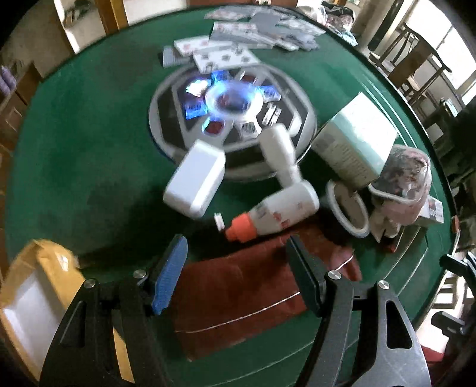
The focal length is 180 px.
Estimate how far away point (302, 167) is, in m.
0.172
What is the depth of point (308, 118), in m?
0.191
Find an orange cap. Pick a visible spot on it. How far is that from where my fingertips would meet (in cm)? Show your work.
Where the fingertips would meet: pixel (236, 242), depth ≈ 13.1 cm
Orange cap: pixel (242, 230), depth ≈ 13.2 cm
Ahead = object depth - fingertip depth = 13.2 - 13.1 = 0.1 cm
Right of the fingertips ≈ 0.4 cm
Down from the fingertips ≈ -0.9 cm
Distance = √(ahead² + right² + down²) = √(0.1² + 0.4² + (-0.9)²) = 1.0 cm
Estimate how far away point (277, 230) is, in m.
0.128
